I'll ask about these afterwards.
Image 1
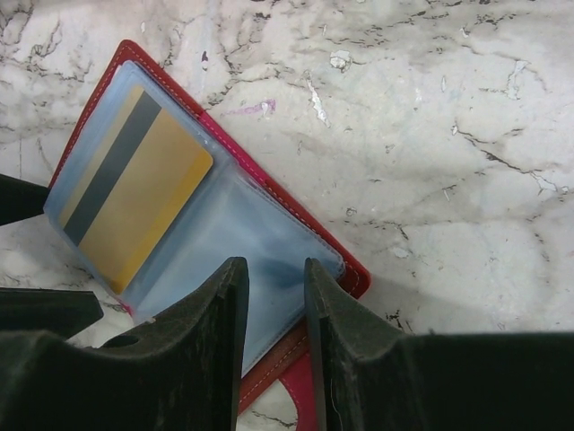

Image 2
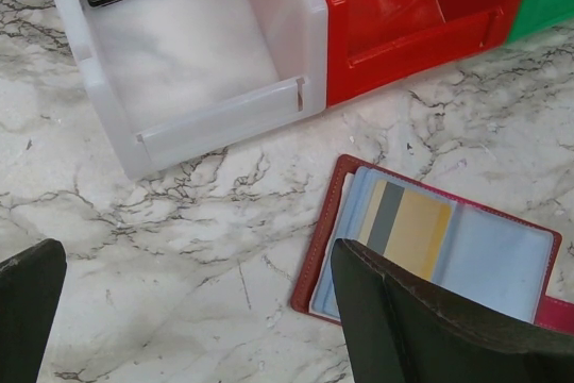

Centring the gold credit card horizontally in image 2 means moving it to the left.
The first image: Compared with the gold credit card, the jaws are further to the right in the image.
